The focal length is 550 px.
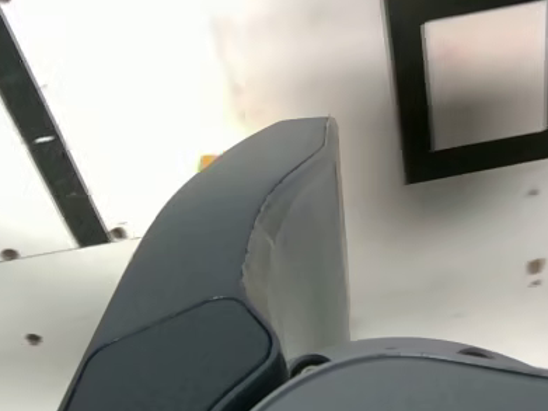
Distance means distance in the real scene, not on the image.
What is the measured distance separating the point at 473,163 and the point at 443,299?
9.9cm

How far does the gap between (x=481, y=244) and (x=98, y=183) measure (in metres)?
0.221

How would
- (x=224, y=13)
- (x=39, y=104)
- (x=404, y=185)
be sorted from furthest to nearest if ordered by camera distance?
1. (x=404, y=185)
2. (x=39, y=104)
3. (x=224, y=13)

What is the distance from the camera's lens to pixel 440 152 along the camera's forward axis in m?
0.288

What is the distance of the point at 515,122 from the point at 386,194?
0.079m

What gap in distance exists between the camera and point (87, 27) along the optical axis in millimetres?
257

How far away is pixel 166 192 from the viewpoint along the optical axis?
0.305m

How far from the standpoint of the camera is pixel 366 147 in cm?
28.7

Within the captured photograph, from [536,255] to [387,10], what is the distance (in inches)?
7.12

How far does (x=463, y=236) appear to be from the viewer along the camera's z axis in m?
0.317

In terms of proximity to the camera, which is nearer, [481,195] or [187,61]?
[187,61]

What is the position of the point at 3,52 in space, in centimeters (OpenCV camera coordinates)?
(-12.6, -7.2, 26.4)

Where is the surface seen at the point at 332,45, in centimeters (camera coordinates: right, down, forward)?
(2.8, -7.7, 25.7)

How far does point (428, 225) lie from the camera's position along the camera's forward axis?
0.313 metres

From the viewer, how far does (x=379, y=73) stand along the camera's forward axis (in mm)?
265

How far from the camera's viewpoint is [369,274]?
33.3 centimetres

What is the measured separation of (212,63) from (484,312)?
233mm

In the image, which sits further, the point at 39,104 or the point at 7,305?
the point at 7,305

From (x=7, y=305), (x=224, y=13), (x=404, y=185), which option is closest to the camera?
(x=224, y=13)

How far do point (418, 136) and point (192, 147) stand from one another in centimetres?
11.9

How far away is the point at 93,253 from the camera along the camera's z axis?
0.328 m

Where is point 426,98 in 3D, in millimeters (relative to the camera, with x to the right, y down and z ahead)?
(78, -54, 271)
